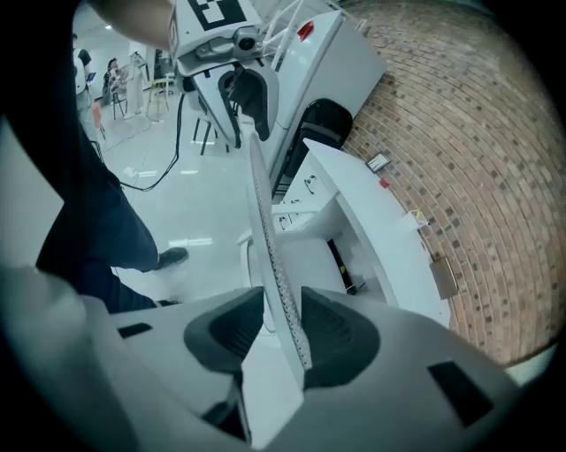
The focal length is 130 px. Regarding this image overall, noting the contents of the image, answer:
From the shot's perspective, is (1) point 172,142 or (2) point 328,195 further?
(1) point 172,142

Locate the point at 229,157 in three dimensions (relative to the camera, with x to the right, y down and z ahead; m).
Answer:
(-0.642, -0.812, 1.474)

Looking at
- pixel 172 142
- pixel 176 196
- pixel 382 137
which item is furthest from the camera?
pixel 172 142

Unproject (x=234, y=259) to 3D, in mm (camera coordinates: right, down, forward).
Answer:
(-327, 247, 880)

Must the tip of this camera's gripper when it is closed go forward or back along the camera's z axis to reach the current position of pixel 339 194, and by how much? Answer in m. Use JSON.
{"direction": "forward", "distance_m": 0.427}

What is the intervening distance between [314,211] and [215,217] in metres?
0.767

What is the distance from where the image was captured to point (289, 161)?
94.1 centimetres

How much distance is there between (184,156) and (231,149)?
60.3 centimetres

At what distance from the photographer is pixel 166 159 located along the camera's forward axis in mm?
1133

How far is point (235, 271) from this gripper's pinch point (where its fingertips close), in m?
0.835

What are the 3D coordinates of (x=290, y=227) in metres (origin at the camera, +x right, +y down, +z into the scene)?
(0.058, 0.025, 0.896)

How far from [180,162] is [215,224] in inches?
36.27

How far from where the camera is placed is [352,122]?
79.4 cm

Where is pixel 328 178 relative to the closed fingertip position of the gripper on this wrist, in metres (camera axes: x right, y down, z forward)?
(0.218, -0.257, 0.463)

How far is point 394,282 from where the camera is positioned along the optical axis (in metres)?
0.315

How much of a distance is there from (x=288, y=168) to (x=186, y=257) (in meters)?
0.970

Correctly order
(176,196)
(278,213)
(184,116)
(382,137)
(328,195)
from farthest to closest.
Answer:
(184,116)
(176,196)
(382,137)
(278,213)
(328,195)

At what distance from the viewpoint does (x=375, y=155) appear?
778mm

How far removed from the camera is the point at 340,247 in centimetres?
110.9

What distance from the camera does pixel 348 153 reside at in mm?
1007

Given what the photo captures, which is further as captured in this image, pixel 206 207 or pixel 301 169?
pixel 206 207

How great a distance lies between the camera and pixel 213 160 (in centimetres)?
135.9

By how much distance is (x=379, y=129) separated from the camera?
0.719m

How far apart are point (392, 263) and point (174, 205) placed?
4.569 feet

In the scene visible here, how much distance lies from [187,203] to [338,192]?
1.110m

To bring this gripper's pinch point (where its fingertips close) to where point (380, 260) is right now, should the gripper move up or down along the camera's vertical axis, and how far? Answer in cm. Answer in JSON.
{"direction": "down", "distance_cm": 6.1}

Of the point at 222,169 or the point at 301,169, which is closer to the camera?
the point at 301,169
